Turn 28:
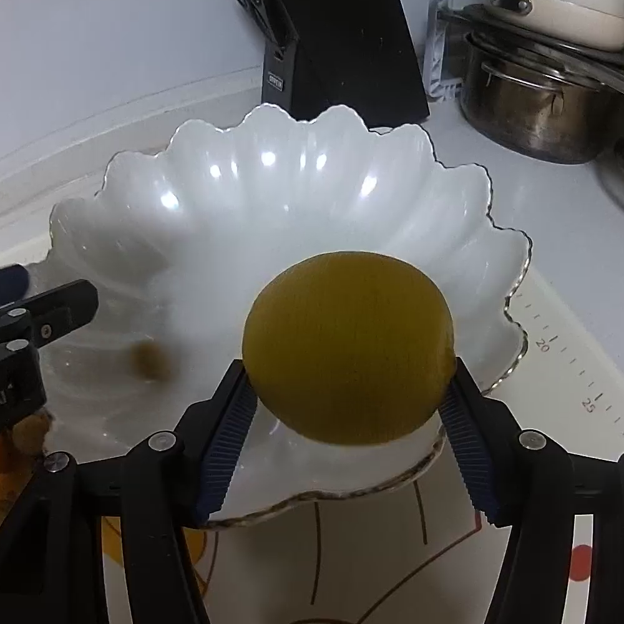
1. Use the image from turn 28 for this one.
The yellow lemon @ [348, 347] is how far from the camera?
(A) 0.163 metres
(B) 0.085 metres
(B) 0.085 metres
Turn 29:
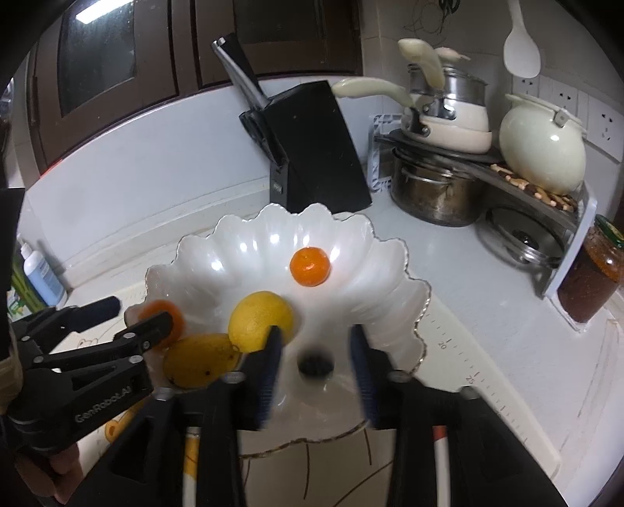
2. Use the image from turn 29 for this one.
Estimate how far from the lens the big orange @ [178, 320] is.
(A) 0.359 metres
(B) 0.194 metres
(B) 0.194 metres
